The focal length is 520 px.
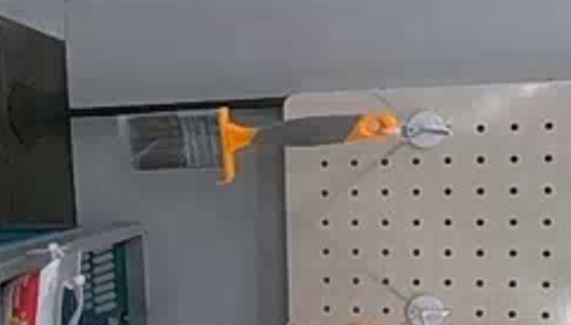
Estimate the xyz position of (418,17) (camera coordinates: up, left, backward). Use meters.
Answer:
(0.141, -0.129, -0.517)

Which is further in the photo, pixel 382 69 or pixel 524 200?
pixel 382 69

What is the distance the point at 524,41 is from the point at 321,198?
0.242m

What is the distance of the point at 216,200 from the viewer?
1.842 feet

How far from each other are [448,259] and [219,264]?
241 millimetres

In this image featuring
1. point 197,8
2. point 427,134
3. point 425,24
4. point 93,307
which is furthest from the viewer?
point 197,8

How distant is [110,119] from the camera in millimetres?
587

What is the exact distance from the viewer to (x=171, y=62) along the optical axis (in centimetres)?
56.7

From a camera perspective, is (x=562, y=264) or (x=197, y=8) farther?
(x=197, y=8)

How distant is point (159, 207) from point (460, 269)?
32.4 cm

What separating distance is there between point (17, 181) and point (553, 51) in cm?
54.1

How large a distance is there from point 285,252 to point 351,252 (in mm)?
78

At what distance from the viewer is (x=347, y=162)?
0.503 meters

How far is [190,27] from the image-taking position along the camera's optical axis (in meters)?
0.561

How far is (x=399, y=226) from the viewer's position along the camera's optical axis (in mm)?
495

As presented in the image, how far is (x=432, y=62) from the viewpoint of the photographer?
51.6cm

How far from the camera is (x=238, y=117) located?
0.545 metres

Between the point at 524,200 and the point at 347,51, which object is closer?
the point at 524,200

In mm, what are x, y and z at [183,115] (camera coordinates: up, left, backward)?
(40, 86, -435)

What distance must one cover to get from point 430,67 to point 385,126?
0.454 ft

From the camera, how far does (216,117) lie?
0.429 m

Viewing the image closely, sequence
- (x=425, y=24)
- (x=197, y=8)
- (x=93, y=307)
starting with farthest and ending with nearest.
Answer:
1. (x=197, y=8)
2. (x=425, y=24)
3. (x=93, y=307)

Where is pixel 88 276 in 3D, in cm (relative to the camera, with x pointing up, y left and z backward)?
(-10.2, 17.6, -44.6)
